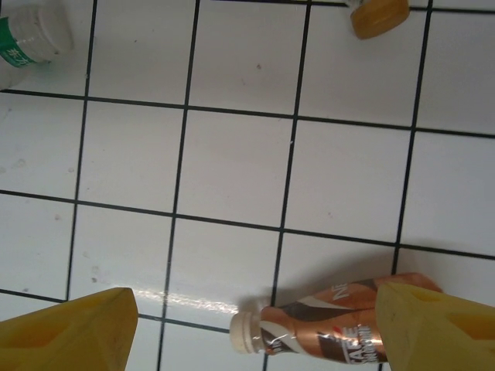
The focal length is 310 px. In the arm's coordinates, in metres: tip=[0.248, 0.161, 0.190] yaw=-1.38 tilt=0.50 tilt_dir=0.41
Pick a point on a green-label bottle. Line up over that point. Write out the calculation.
Green-label bottle: pixel (23, 39)
Where the gripper would land: (276, 231)
Gap right in the image ≈ -0.203 m
Gap up in the image ≈ 0.166 m
Image right, in the arm's axes = (cos(yaw), sin(yaw)) = (cos(-1.38), sin(-1.38)) = (0.190, -0.982)
Image up, in the arm's axes = (-sin(yaw), cos(yaw)) = (0.982, 0.190)
Move = gap right · image right + gap up · image up = -0.203 · (0.190, -0.982) + 0.166 · (0.982, 0.190) = (0.124, 0.231) m
Goal = tip + move = (0.248, 0.161) + (0.124, 0.231) = (0.372, 0.392) m
Distance to move = √(0.124² + 0.231²) = 0.262 m
Lined up before the move (within 0.02 m)? 0.262 ≥ 0.02, so no
